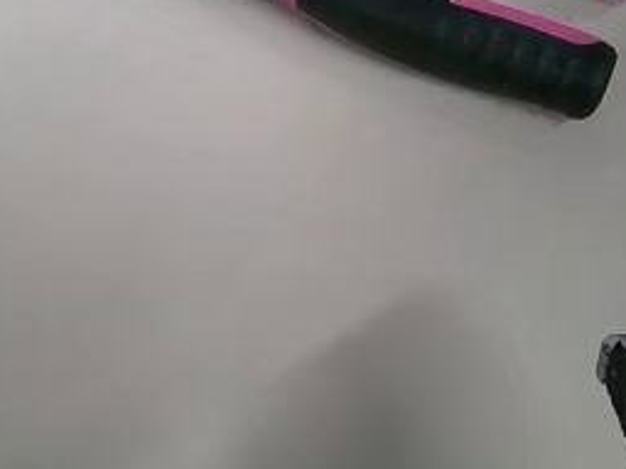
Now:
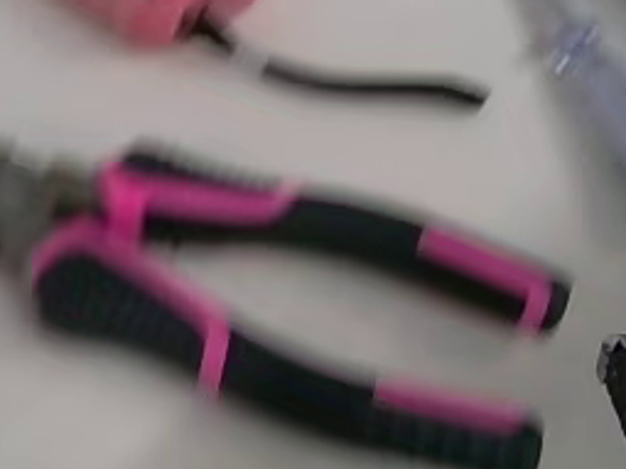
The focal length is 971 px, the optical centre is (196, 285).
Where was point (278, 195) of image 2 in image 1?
out of view
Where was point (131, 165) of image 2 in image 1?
out of view
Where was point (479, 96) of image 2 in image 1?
out of view
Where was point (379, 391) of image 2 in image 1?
out of view
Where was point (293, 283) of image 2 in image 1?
out of view
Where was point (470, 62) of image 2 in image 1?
out of view
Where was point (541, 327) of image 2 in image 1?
out of view
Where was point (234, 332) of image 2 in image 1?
out of view
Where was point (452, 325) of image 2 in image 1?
out of view
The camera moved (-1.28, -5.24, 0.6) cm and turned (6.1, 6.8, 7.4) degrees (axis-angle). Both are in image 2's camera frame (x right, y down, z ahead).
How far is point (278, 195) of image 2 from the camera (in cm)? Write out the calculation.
In image 1: out of view, so can't triangulate
Estimated depth ≈ 19.5 cm
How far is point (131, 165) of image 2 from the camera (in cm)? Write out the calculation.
In image 1: out of view, so can't triangulate
Estimated depth ≈ 19.5 cm
